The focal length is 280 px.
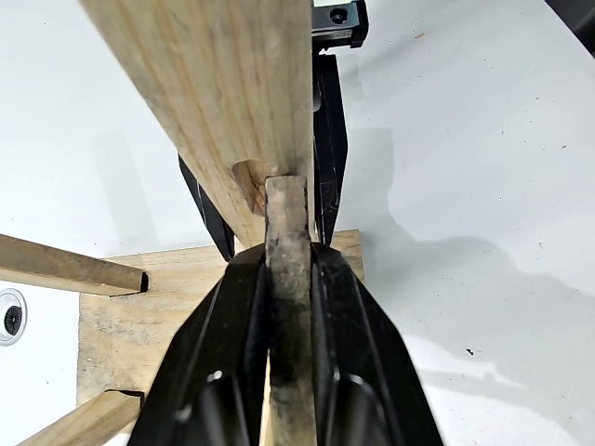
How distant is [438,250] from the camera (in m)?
0.199

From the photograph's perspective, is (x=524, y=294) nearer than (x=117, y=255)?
Yes

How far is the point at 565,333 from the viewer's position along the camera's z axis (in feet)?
0.573

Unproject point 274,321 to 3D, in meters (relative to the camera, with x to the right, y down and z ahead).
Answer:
(-0.006, 0.023, 0.078)

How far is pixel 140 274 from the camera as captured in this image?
0.740ft

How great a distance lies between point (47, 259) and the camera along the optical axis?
0.528ft

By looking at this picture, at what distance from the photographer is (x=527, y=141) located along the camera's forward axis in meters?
0.198

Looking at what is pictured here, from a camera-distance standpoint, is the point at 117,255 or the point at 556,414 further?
the point at 117,255

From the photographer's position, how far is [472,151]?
0.671 ft

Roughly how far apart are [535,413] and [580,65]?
0.790 ft

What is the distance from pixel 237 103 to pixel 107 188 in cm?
26.5

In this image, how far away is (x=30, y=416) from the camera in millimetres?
250

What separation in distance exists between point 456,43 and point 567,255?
0.176 meters

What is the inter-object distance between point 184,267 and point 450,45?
10.69 inches

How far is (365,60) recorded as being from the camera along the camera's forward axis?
0.234 m

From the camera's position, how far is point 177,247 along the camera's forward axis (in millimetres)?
241

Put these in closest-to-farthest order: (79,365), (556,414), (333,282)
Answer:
(333,282), (556,414), (79,365)

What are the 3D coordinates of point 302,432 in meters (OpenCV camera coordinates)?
(0.001, 0.053, 0.077)

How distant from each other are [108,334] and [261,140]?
0.769 feet

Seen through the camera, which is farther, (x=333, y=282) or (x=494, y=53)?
(x=494, y=53)

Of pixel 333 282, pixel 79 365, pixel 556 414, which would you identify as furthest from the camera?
pixel 79 365

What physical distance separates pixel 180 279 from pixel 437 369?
0.194m

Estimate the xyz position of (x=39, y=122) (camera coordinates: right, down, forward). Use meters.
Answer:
(-0.282, -0.126, 0.305)
